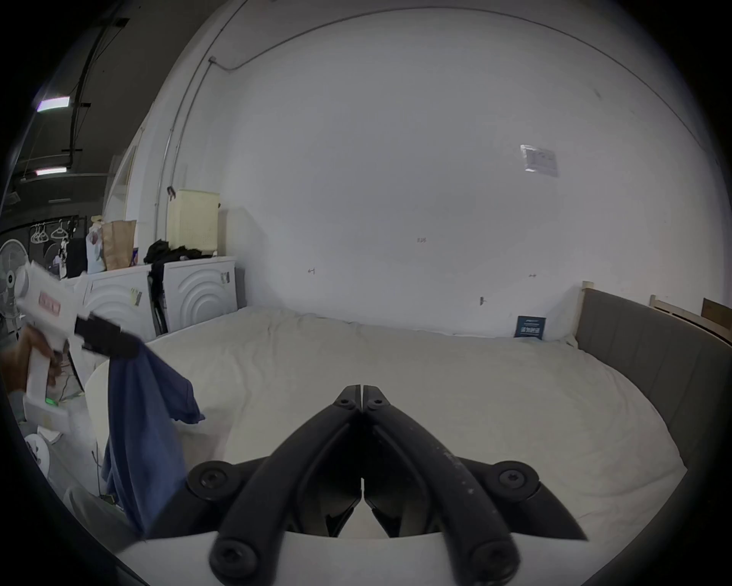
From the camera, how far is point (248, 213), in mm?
roughly 1405 millimetres
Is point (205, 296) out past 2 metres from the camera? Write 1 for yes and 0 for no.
0
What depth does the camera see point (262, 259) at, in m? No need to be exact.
roughly 1.42 metres
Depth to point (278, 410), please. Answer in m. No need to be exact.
roughly 0.45 metres
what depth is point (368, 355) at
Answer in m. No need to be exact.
roughly 0.78 metres
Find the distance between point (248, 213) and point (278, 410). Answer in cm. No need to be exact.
roughly 147 centimetres
